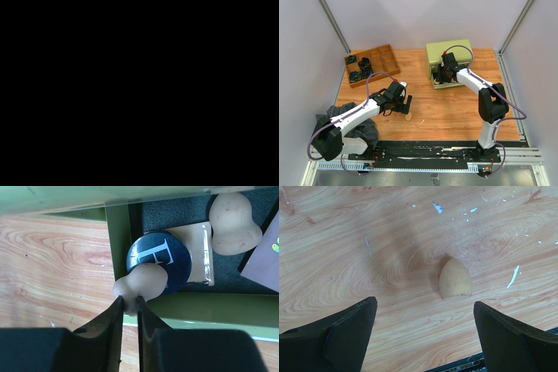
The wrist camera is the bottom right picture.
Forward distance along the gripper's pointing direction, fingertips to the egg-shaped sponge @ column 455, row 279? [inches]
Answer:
Approx. 1.7 inches.
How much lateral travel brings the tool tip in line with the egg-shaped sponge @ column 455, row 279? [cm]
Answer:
Right 3.3 centimeters.
